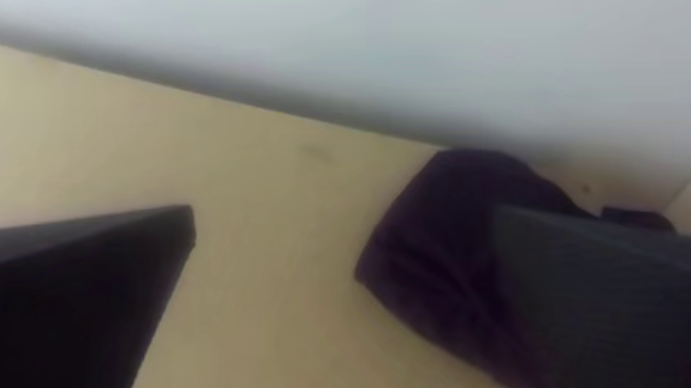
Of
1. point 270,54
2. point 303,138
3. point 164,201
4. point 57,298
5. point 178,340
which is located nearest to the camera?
point 57,298

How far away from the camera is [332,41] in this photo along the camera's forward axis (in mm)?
526

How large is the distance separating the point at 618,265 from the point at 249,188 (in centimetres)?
36.5

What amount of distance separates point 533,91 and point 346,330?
1.250 ft

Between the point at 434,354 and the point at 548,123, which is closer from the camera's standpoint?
the point at 434,354

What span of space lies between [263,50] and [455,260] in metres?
0.344

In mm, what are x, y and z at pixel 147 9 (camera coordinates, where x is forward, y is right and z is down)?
(509, -236, -210)

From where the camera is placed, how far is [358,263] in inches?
14.43

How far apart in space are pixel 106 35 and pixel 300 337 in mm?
456

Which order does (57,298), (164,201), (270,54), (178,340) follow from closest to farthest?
(57,298) → (178,340) → (164,201) → (270,54)

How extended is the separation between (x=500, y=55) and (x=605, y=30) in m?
0.130

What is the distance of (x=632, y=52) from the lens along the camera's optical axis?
0.491m

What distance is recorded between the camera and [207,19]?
51.4cm

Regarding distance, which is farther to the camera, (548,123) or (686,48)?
(548,123)

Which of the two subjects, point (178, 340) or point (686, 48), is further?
point (686, 48)

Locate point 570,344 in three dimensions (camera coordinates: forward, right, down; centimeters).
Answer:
(8.0, 4.1, 3.0)

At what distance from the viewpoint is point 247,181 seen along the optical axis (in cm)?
41.3

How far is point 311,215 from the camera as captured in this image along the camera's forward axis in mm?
407

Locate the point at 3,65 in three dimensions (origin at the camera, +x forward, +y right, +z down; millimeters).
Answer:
(420, -374, -120)

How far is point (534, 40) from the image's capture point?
0.496m

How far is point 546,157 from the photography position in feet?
2.144

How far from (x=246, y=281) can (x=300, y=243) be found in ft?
0.181

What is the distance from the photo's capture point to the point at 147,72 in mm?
593
